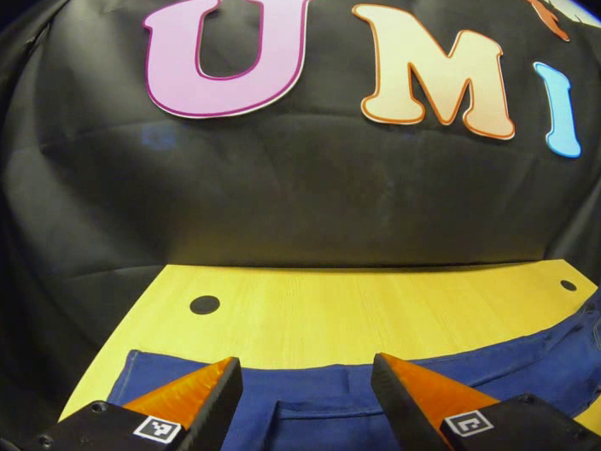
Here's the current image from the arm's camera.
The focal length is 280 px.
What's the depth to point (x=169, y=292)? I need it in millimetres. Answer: It's about 471 millimetres away.
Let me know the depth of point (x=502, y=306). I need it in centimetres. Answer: Estimated at 38.4 centimetres.
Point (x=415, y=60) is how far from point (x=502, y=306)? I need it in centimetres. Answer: roughly 51.2 centimetres
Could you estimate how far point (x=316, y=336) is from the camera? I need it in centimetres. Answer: The depth is 36.4 centimetres.
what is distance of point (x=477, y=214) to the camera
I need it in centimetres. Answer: I'd estimate 46.2 centimetres.
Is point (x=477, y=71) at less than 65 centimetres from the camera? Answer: Yes.
